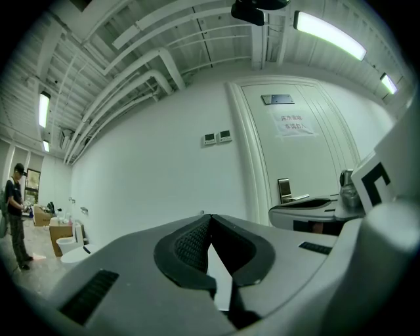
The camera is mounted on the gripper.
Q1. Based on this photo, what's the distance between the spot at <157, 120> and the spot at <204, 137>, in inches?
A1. 24.9

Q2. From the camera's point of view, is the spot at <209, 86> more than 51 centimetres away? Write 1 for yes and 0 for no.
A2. 1

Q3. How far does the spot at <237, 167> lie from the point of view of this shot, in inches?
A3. 25.7

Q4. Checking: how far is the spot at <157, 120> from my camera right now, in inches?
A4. 37.6

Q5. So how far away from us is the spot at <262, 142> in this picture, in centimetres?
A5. 65.8

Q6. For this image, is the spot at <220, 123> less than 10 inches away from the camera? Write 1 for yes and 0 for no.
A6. 0

